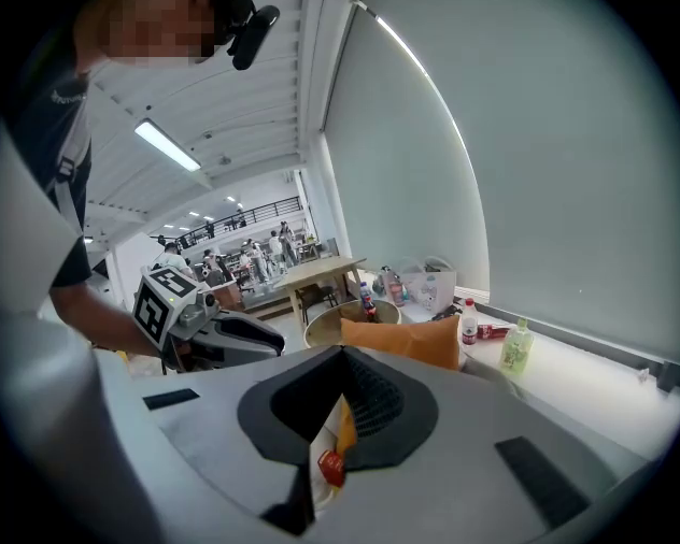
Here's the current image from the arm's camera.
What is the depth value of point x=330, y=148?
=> approx. 1.87 meters
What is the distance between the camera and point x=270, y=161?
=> approx. 2.70 meters
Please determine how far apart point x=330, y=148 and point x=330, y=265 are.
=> approx. 1.61 meters
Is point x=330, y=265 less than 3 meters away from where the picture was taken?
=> yes
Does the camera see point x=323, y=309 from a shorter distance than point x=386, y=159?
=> no
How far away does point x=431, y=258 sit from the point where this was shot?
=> approx. 0.95 meters
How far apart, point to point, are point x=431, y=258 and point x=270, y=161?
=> approx. 3.35 meters
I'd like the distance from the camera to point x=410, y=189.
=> approx. 0.91 meters
